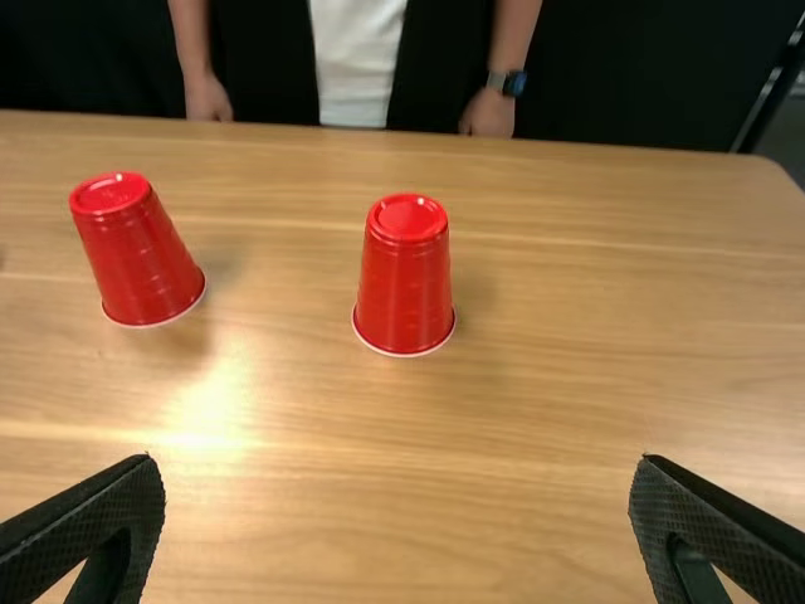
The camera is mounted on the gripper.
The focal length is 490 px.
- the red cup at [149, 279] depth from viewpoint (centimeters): 42
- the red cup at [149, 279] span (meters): 0.14
